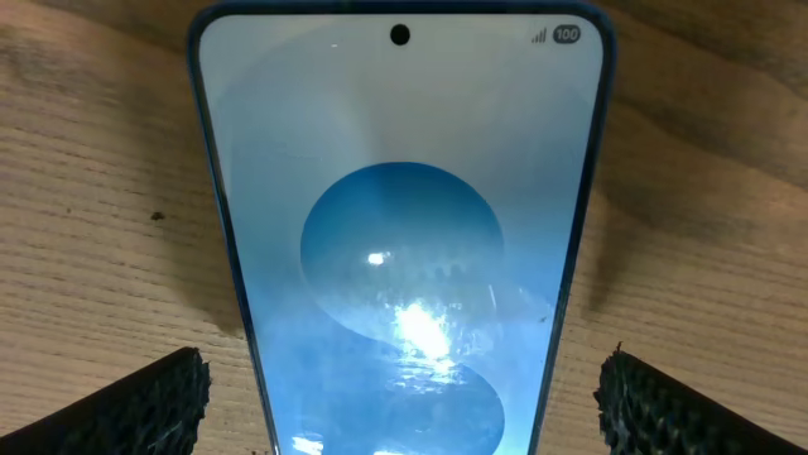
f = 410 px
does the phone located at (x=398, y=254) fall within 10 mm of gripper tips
no
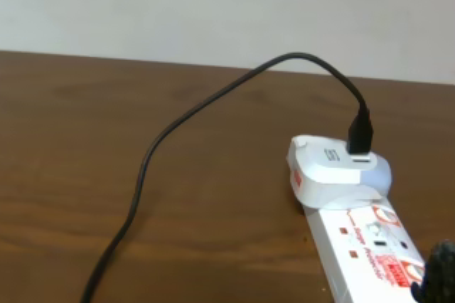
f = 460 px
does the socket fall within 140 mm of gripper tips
no
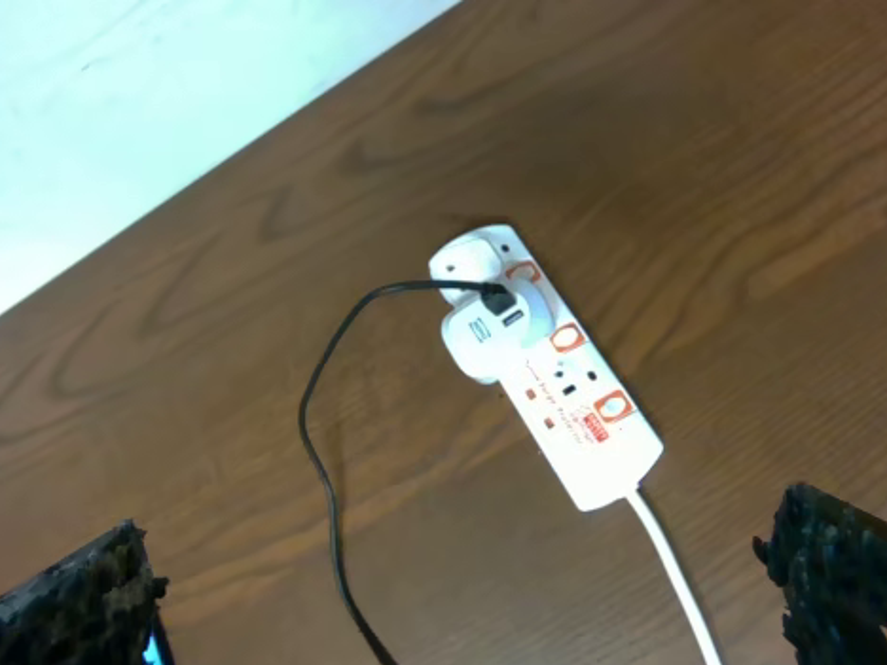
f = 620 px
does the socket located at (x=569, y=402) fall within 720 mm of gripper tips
yes
